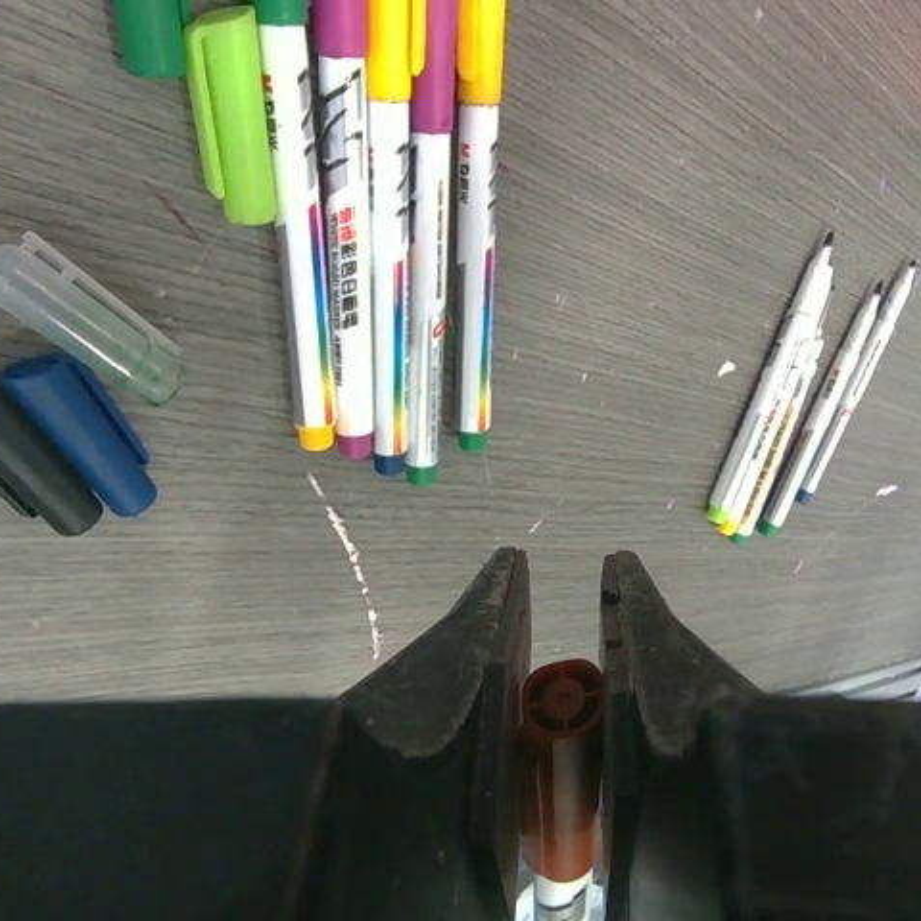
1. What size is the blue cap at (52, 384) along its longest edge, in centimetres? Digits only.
4.0
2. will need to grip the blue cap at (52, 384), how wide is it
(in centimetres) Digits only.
1.4
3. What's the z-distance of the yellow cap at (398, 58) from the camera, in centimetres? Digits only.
18.3
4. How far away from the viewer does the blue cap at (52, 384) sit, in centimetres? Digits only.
16.5
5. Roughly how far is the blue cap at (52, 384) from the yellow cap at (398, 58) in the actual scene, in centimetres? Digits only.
10.1
